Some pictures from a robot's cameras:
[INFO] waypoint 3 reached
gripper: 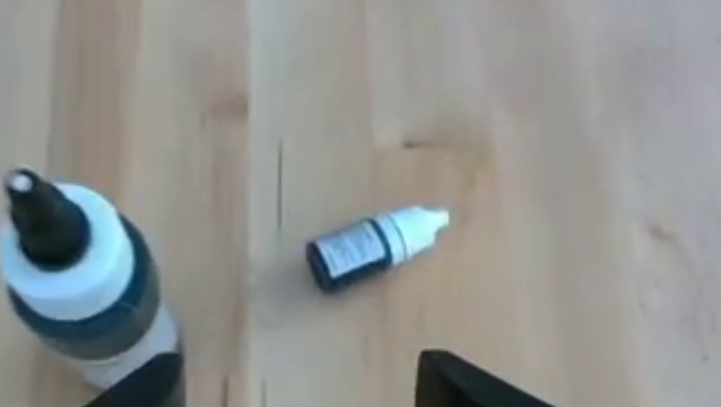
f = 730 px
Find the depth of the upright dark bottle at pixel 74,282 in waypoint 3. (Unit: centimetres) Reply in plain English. Relative to the camera, the upright dark bottle at pixel 74,282 in waypoint 3 sits at a depth of 14.3 cm.
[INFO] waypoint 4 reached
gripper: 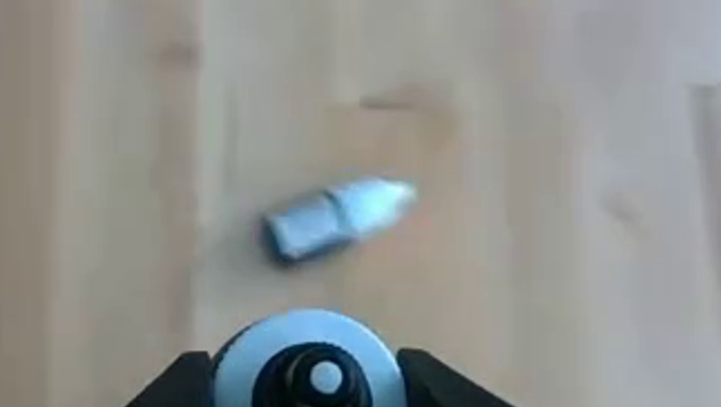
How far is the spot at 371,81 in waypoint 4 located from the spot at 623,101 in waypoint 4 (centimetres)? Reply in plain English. Straight-line distance, the spot at 371,81 in waypoint 4 to the spot at 623,101 in waypoint 4: 9.1 cm.
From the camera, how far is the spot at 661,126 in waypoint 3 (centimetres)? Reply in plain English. Along the camera's viewing axis, the spot at 661,126 in waypoint 3 is 29.3 cm out.
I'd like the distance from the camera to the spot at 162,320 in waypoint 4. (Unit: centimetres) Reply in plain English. The range from the camera to the spot at 162,320 in waypoint 4 is 21.9 cm.
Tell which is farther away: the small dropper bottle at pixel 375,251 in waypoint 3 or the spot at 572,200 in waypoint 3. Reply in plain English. Between the small dropper bottle at pixel 375,251 in waypoint 3 and the spot at 572,200 in waypoint 3, the greater distance from the camera belongs to the spot at 572,200 in waypoint 3.
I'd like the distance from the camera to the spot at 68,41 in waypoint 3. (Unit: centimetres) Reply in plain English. Seen from the camera, the spot at 68,41 in waypoint 3 lies at a depth of 28.2 cm.
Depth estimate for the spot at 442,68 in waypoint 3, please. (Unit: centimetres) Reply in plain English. Measured from the camera, the spot at 442,68 in waypoint 3 is 29.4 cm away.
